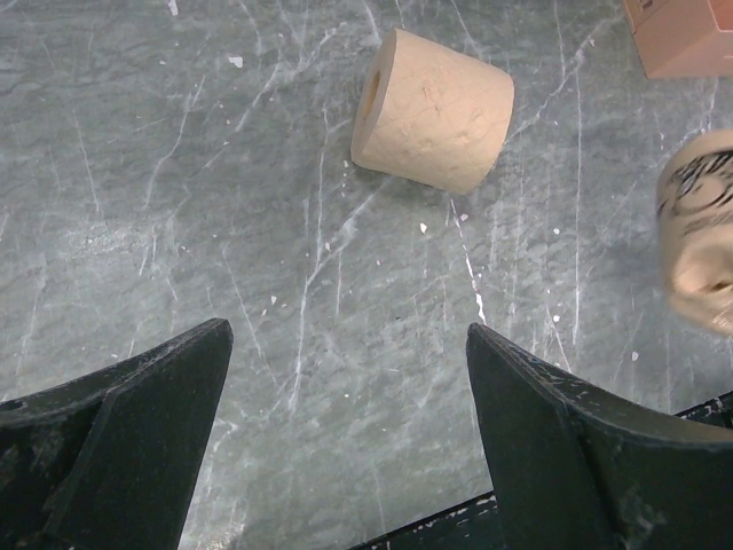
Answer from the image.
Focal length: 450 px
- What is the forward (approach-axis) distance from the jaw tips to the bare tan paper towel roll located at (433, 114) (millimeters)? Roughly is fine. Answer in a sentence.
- Moving straight along its axis, the tool tip reaches the level of the bare tan paper towel roll located at (433, 114) after 241 mm.
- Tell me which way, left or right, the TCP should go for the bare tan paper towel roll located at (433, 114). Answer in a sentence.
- The bare tan paper towel roll located at (433, 114) is positioned to the gripper's right.
